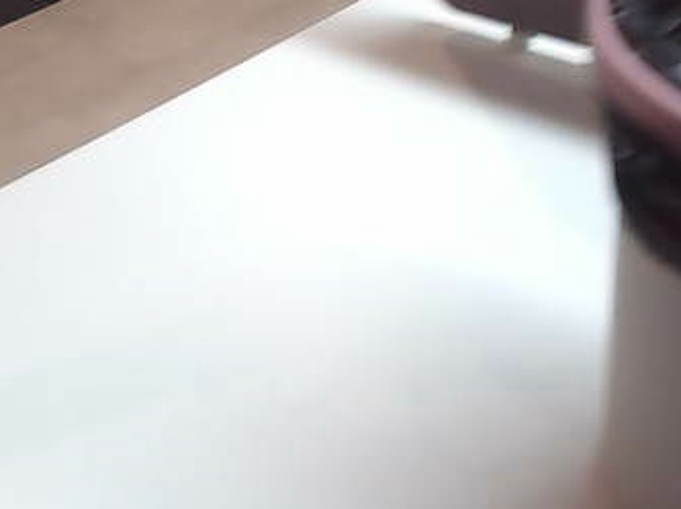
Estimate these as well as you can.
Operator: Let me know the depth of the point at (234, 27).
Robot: 2789 mm
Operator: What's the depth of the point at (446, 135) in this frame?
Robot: 776 mm
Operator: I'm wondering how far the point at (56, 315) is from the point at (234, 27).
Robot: 2273 mm
